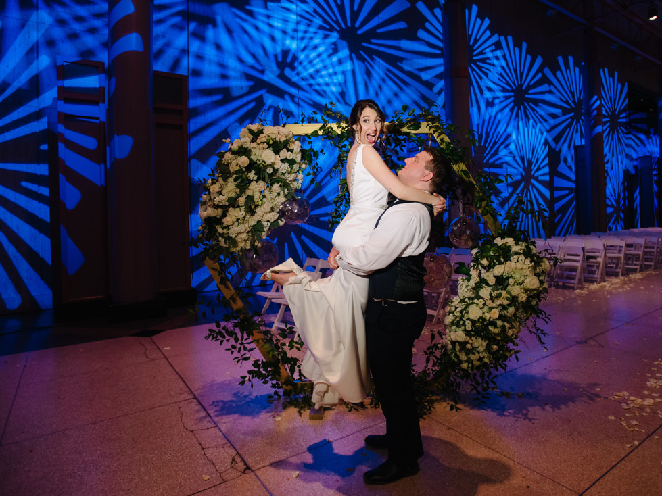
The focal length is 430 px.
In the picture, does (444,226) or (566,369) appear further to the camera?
(566,369)

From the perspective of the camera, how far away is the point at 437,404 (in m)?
2.87

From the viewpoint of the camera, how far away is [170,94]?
6.35 m

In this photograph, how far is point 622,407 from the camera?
2.70m

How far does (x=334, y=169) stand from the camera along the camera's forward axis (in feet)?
11.0

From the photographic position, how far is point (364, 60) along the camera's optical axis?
9890mm

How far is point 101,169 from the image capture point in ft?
19.4

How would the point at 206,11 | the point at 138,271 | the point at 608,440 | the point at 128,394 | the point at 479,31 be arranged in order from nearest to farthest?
the point at 608,440, the point at 128,394, the point at 138,271, the point at 206,11, the point at 479,31

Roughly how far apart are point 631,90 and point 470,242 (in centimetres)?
2039

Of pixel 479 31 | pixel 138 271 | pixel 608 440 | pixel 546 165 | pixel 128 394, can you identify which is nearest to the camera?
pixel 608 440

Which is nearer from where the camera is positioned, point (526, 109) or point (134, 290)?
point (134, 290)

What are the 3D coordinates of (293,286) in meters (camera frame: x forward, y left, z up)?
(2.29, 0.20, -0.20)

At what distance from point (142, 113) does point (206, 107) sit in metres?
2.36

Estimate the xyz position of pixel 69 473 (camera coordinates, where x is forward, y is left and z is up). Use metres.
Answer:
(2.15, 1.31, -1.13)

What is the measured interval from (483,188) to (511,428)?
1.49m

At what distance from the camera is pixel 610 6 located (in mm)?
13658

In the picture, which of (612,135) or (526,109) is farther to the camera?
(612,135)

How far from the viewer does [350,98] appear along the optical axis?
958 centimetres

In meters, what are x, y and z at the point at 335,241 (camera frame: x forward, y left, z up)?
(2.10, -0.02, 0.03)

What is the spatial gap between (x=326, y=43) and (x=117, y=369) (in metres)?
7.99

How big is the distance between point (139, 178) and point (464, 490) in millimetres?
5170

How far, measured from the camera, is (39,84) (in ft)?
20.6

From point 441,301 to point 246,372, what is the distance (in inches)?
91.0
